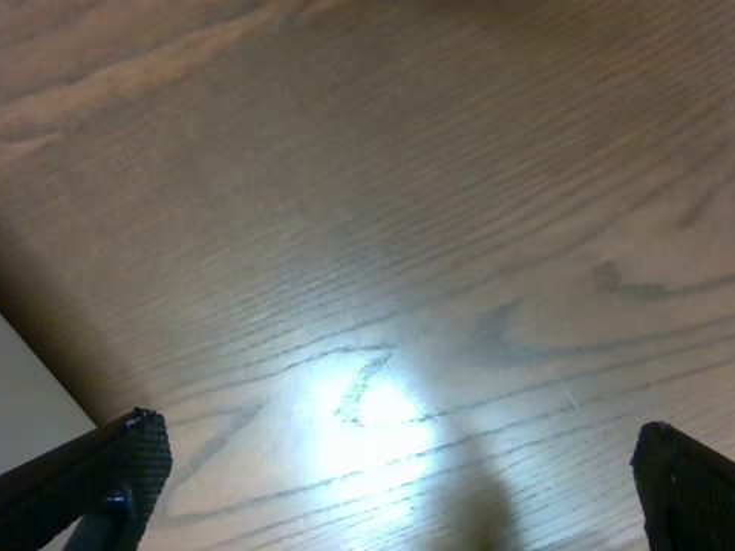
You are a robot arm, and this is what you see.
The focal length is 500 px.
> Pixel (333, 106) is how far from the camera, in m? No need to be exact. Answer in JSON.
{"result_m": 0.26}
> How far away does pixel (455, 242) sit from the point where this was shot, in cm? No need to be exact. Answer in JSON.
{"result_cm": 27}
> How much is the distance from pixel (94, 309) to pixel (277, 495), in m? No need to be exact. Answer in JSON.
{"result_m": 0.16}
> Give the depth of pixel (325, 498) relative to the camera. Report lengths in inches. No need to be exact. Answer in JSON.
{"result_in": 12}
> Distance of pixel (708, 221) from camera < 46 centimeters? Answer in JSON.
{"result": true}
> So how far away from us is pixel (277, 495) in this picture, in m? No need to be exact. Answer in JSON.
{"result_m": 0.32}
